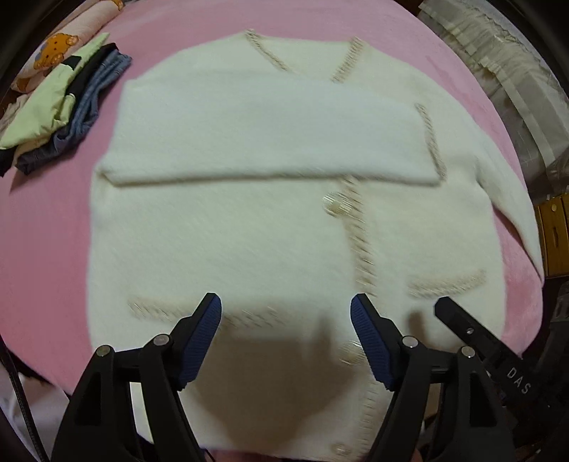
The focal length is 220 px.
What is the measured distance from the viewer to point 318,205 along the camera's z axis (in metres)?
0.171

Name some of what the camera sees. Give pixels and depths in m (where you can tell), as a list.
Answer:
- cream cardigan [228, 242]: 0.165 m
- pale button [334, 204]
- pink bedspread [43, 227]

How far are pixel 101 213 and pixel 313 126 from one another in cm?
23.5

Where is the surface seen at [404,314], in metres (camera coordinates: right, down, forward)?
(0.104, 0.064, 0.162)

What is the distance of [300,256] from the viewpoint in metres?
0.163

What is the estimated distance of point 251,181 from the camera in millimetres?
175

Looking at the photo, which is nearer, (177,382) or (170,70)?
(177,382)

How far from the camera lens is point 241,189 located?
173mm

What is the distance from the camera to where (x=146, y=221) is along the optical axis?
0.170m

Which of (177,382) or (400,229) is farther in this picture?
(400,229)

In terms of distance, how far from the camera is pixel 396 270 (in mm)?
168

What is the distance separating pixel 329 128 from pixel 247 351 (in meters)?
0.205

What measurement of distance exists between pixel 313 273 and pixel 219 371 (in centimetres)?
10.8

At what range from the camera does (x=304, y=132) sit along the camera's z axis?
0.182 meters

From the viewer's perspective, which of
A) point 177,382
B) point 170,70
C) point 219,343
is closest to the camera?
point 177,382

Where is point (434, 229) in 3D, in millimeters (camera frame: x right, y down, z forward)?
(151, -11, 182)

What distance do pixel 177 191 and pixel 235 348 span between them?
0.461 ft

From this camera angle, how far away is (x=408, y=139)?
198mm
